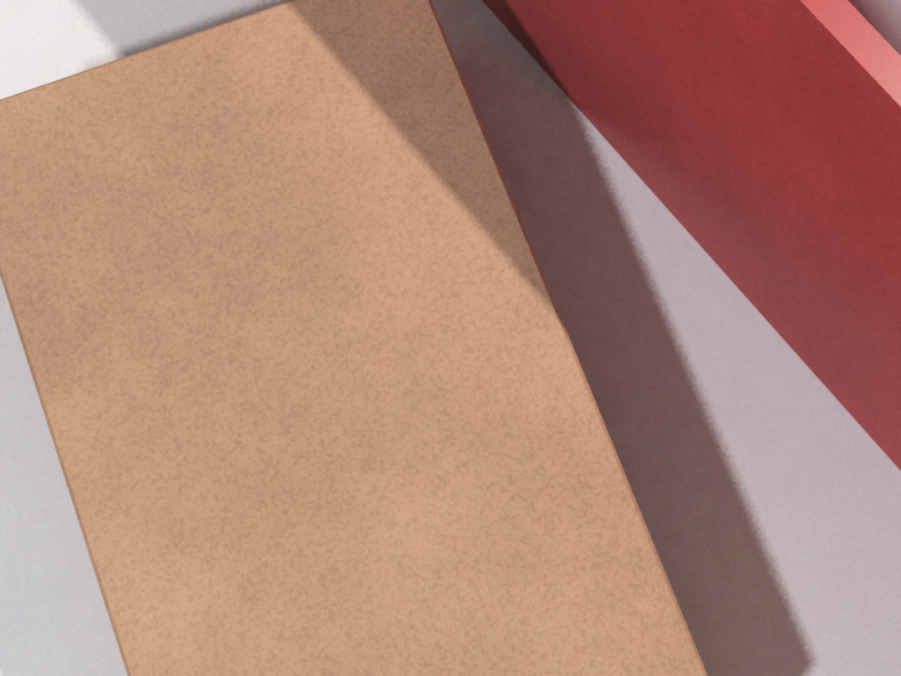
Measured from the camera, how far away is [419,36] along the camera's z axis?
1.082 feet

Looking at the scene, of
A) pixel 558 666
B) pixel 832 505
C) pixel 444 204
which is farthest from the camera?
pixel 832 505

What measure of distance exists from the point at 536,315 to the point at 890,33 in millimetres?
103

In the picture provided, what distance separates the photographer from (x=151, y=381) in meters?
0.31

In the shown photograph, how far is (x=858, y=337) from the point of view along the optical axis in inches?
12.74

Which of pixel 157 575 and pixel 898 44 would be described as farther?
pixel 898 44

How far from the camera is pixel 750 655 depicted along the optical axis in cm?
34.4

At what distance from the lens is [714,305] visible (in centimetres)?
36.4

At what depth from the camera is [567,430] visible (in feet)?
1.01

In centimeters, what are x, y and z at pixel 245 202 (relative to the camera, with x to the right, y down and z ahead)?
(-4.3, -2.8, 32.0)

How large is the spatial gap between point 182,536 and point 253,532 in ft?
0.05

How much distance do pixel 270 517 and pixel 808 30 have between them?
5.40 inches

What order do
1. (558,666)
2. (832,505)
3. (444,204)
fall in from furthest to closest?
(832,505), (444,204), (558,666)

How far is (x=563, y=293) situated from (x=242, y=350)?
0.286 feet

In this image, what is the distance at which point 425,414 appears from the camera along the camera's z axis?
0.31m

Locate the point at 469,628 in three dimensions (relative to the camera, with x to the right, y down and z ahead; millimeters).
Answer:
(4, 56, 299)

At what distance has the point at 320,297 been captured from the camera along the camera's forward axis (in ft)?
1.03

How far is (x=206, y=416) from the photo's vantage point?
12.17 inches

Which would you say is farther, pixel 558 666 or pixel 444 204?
pixel 444 204

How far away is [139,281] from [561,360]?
0.09 meters

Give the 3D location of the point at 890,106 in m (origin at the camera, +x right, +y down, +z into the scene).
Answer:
(0.071, -0.038, 0.250)

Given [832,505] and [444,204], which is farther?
[832,505]

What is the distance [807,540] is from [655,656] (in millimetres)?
68
